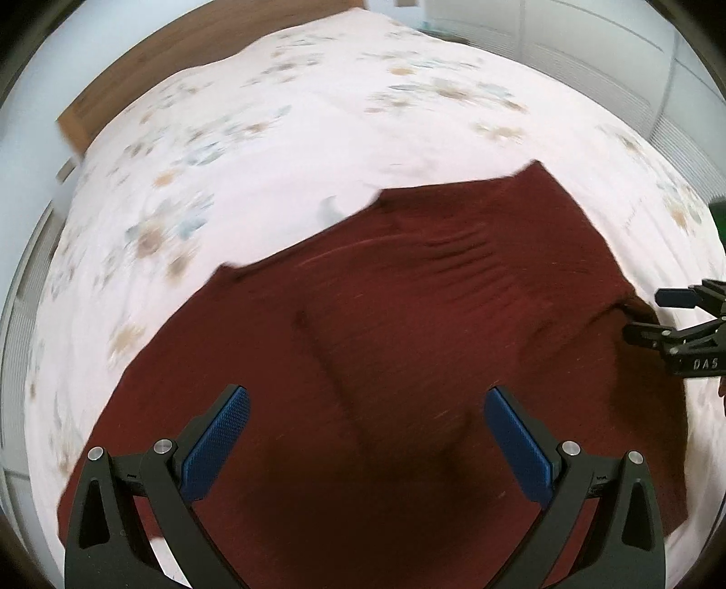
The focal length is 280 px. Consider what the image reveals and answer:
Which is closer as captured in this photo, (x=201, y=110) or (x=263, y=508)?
(x=263, y=508)

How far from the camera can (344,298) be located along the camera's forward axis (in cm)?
23.0

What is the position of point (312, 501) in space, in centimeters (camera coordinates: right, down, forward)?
(-3.8, 14.5, 16.5)

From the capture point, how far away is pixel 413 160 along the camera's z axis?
322 mm

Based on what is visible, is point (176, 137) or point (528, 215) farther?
point (176, 137)

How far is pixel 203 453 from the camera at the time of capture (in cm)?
6.9

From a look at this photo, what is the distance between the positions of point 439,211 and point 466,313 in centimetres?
11.0

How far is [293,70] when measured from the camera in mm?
674

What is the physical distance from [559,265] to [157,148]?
1.001m

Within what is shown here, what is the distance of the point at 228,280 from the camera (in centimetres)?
26.4

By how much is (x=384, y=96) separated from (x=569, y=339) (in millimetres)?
530

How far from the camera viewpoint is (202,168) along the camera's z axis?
429 mm

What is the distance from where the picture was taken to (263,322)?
0.235 m

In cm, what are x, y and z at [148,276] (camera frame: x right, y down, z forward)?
(-31.1, -4.1, 30.9)

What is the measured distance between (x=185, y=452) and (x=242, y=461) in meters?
0.152

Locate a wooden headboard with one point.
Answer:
(150,68)

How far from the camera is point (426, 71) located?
0.514 m

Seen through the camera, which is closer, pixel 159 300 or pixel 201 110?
pixel 159 300
